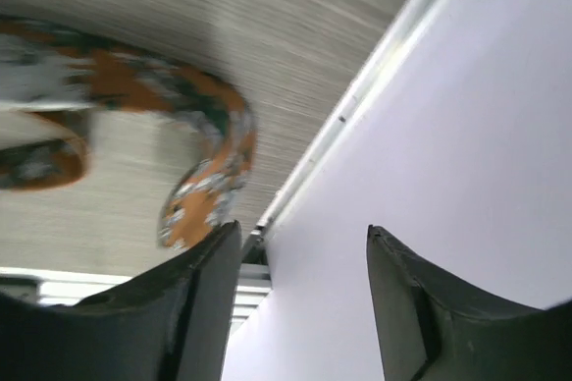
Left or right: which way must the jaws travel to line up with the fabric @ (57,73)? -> left
